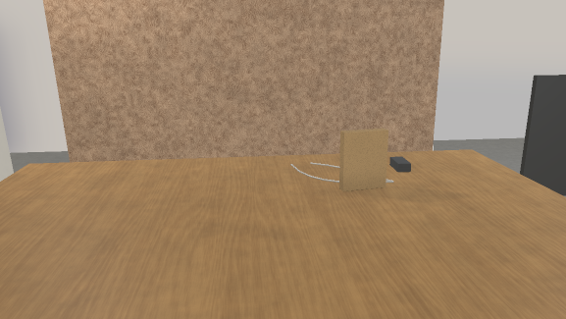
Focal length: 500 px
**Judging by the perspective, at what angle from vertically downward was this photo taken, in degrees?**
76 degrees

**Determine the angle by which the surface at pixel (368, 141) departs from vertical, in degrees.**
0 degrees

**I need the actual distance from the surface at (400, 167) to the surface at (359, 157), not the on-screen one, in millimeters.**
181 millimeters

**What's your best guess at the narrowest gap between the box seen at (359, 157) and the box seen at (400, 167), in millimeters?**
108 millimeters

